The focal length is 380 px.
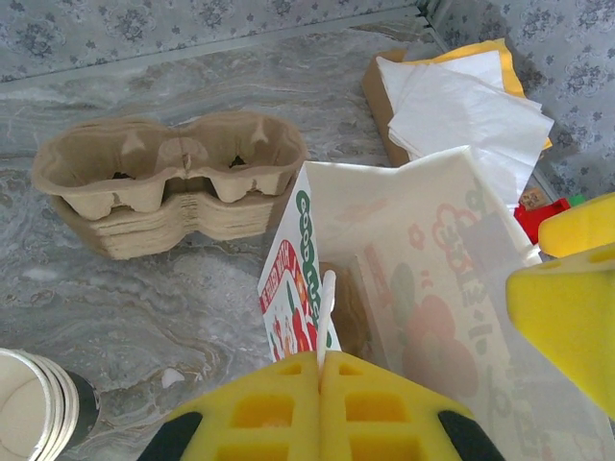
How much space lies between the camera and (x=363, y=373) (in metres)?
0.077

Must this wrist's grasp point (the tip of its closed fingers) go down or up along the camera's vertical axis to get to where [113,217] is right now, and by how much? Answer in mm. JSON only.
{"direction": "up", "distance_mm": 46}

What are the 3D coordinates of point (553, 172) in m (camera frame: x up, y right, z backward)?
(0.102, 0.421, -0.650)

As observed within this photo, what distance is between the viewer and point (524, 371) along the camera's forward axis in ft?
0.703

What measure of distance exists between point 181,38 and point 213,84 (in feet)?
0.315

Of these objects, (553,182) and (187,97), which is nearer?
(187,97)

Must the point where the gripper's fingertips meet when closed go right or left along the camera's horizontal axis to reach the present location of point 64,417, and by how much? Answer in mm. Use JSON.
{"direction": "left", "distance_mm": 168}

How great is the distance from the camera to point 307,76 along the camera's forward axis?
580mm

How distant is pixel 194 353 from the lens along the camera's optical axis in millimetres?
400

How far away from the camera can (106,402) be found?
367 millimetres

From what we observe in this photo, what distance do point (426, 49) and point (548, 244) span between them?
58.4 cm

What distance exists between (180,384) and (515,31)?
0.724 meters

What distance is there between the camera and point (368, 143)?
0.552 meters

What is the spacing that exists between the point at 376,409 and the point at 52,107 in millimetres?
566

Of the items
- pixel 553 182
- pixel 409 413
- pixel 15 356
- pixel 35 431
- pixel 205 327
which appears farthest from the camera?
pixel 553 182

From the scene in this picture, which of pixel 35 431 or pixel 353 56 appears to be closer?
pixel 35 431

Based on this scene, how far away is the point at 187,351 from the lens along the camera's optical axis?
1.311 ft

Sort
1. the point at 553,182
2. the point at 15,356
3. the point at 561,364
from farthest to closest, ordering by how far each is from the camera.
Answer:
the point at 553,182 → the point at 15,356 → the point at 561,364

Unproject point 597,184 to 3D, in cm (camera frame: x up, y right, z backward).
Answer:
(7.4, 45.4, -59.4)

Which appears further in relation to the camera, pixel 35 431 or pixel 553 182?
pixel 553 182

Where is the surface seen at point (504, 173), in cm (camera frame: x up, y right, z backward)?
(7.8, 25.9, -50.7)

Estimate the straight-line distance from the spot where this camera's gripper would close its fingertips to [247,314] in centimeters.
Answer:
34.6

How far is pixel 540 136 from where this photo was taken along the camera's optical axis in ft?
1.727

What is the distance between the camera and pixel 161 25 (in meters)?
0.529

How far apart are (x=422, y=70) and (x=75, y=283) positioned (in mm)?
548

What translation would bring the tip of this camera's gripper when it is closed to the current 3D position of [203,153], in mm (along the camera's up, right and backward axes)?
(101, -94, -228)

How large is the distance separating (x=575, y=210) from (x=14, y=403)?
0.422m
